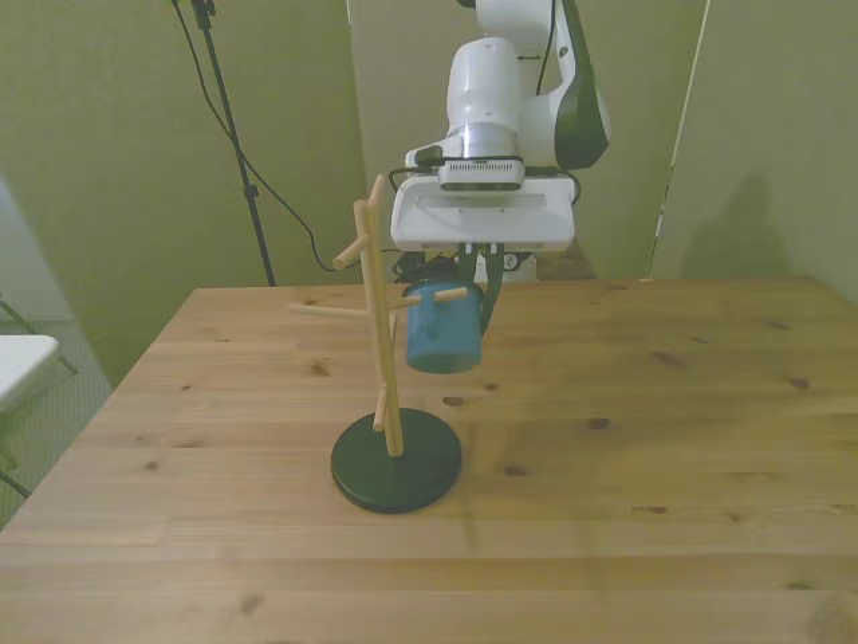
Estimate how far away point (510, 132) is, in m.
0.573
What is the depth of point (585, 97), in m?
0.612
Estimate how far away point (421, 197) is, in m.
0.587
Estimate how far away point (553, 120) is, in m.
0.624
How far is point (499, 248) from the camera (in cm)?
56.9
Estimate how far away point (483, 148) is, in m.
0.561
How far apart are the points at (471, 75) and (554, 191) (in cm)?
15.9
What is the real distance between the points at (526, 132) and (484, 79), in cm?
9.1
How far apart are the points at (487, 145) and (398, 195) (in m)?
0.109
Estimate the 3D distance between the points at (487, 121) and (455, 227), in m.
0.118
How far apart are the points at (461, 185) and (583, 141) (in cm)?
16.2
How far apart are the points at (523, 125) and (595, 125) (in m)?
0.084
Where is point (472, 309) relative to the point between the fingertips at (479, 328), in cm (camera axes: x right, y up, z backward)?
-0.8, 2.0, 0.6
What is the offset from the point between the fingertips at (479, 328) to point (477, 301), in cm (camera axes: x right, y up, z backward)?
-0.2, 2.8, 0.5
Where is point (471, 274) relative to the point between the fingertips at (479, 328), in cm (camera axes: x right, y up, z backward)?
-0.8, 5.8, -0.2
